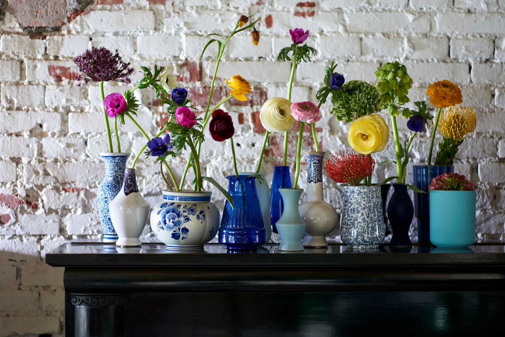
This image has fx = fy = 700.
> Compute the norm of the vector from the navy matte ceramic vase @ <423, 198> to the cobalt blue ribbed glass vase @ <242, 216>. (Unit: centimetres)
43.8 centimetres.
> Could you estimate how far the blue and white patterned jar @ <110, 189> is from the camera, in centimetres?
157.0 centimetres.
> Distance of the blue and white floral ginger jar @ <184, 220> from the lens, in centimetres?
145.3 centimetres.
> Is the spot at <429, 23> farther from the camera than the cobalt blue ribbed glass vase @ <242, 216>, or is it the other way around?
The spot at <429, 23>.
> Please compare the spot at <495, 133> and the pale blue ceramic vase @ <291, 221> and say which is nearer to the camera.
The pale blue ceramic vase @ <291, 221>.
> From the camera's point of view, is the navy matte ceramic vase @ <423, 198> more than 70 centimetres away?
Yes.
